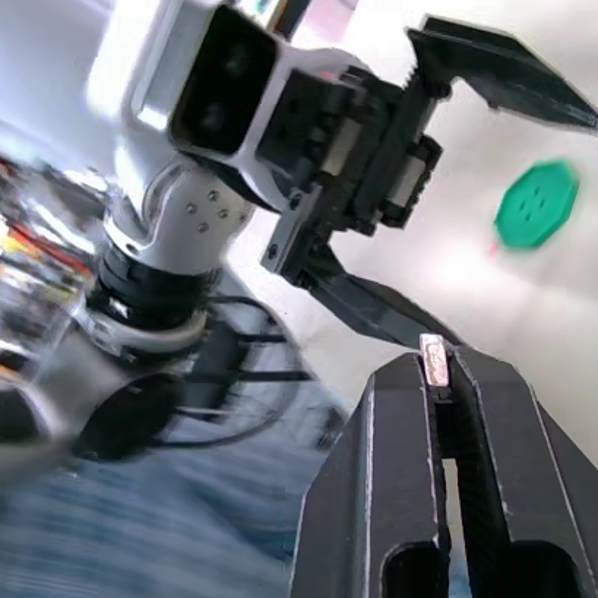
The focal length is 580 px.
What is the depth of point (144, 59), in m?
0.177
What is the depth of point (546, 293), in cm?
25.8
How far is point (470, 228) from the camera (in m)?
0.320
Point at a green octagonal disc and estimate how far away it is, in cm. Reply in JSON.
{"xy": [535, 206], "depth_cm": 27.8}
